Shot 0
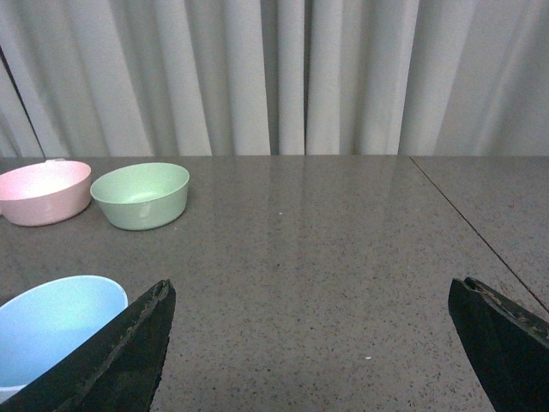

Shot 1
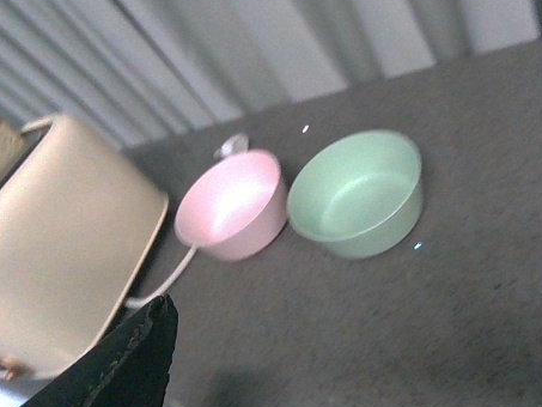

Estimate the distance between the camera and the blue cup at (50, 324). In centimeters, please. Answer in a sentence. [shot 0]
Its depth is about 21.3 centimetres.
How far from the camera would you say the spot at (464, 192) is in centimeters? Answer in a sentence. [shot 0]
It's 50.1 centimetres away.
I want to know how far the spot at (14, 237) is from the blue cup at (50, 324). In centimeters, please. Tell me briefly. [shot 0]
Roughly 25.1 centimetres in a straight line.
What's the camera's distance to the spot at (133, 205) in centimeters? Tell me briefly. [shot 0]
Somewhere near 37.6 centimetres.
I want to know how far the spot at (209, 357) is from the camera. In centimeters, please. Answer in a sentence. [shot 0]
The camera is 25.8 centimetres from the spot at (209, 357).
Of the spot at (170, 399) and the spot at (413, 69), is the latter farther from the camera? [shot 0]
yes
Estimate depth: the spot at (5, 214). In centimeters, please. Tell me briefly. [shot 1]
Roughly 42.3 centimetres from the viewpoint.
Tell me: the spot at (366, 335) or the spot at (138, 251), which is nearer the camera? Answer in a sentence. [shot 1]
The spot at (366, 335) is the nearer one.
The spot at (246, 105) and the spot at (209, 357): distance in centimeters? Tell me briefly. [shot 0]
approx 44.4 centimetres
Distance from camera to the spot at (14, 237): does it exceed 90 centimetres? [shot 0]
no
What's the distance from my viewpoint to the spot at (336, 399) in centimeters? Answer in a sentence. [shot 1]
It's about 32.4 centimetres away.
